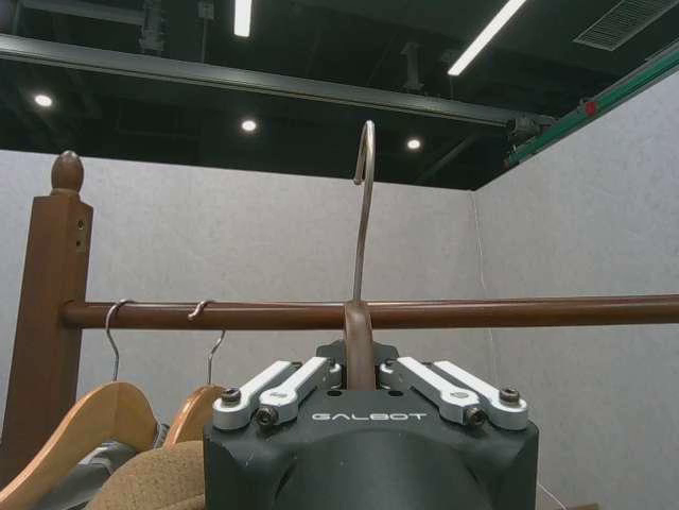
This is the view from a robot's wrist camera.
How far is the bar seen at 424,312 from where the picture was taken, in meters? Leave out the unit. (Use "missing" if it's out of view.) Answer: 0.35
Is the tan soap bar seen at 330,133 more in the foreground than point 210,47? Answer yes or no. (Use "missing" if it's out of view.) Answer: missing
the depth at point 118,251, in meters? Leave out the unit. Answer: 1.78
